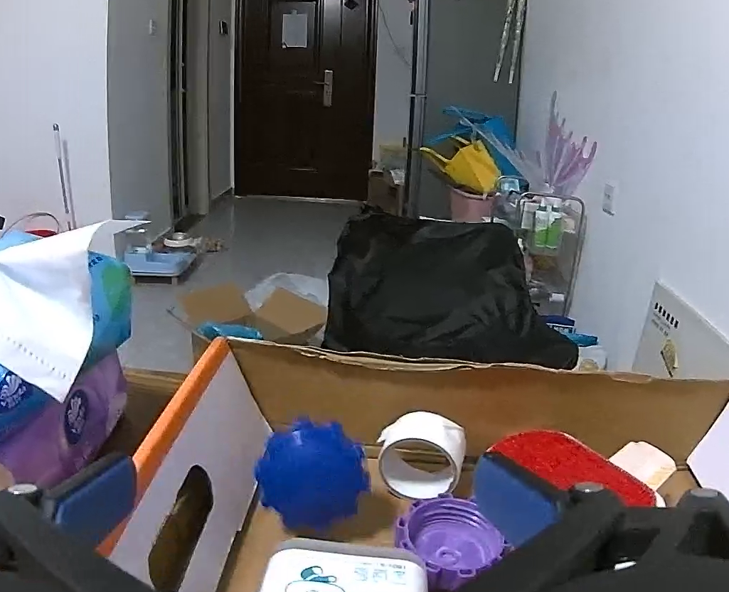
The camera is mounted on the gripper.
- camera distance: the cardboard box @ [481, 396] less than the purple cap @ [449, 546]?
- No.
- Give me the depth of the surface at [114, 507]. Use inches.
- That's 4.4 in.
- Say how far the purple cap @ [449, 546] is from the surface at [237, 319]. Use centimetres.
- Somewhere around 155.2 cm.
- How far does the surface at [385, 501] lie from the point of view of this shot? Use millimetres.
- That's 271 mm.
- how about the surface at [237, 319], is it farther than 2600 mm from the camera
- No.
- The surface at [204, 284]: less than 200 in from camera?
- Yes.
